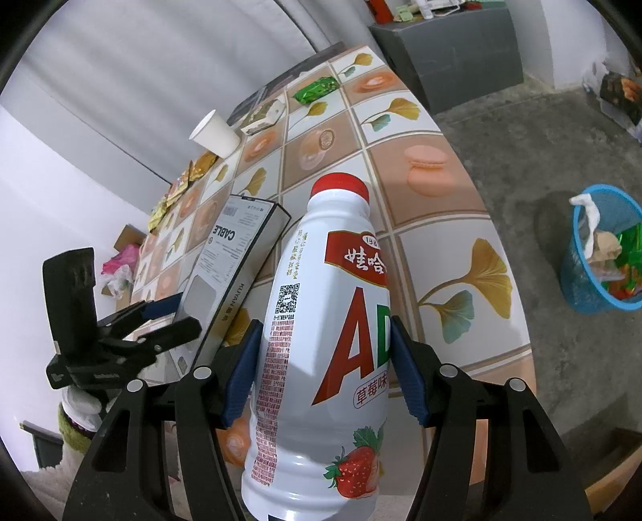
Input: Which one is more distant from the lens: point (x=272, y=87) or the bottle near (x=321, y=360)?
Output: Point (x=272, y=87) sits farther back.
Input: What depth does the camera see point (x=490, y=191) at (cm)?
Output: I'd say 58.2 cm.
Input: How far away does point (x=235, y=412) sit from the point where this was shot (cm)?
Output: 7.2 cm.
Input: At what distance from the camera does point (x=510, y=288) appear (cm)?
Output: Around 11.9 cm.
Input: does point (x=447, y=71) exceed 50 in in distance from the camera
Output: no
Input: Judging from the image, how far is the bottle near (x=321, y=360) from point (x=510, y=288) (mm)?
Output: About 118 mm.
